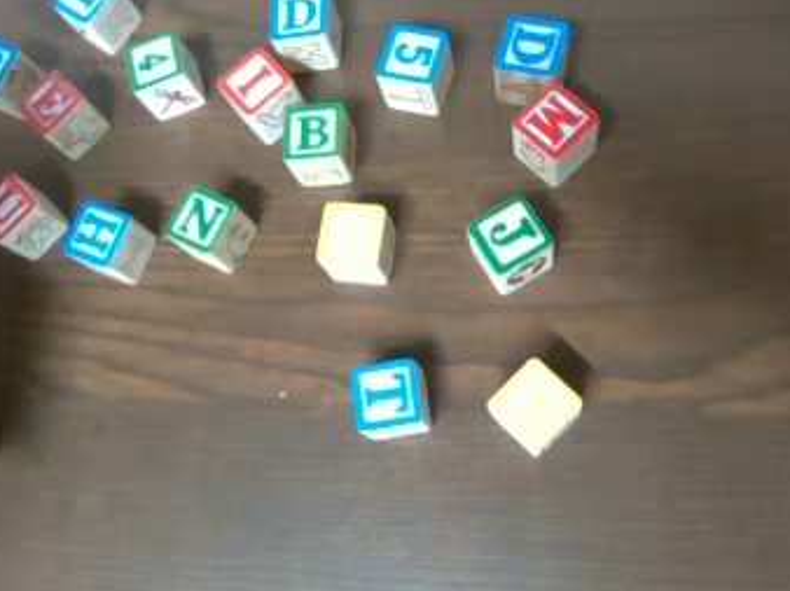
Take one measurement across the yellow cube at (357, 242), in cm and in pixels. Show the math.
True size ≈ 3.4 cm
Edges: (321, 237), (392, 248)
Apparent size = √((392 − 321)² + (248 − 237)²) = 72 px
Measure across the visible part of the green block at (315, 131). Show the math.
True size ≈ 3.0 cm
Edges: (286, 131), (344, 131)
Apparent size = 344 − 286 = 58 px
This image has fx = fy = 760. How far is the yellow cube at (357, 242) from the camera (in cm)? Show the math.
Depth = focal length × true size / apparent size = 760 × 3.4 / 72 = 35.9 cm
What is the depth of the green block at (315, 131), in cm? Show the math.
Depth = focal length × true size / apparent size = 760 × 3.0 / 58 = 39.3 cm
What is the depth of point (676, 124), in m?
0.372
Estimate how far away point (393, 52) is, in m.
0.374
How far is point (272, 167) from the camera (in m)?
0.410
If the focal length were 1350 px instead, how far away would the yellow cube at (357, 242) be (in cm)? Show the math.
Depth = focal length × true size / apparent size = 1350 × 3.4 / 72 = 63.8 cm
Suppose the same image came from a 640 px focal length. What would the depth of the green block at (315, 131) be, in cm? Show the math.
Depth = focal length × true size / apparent size = 640 × 3.0 / 58 = 33.1 cm
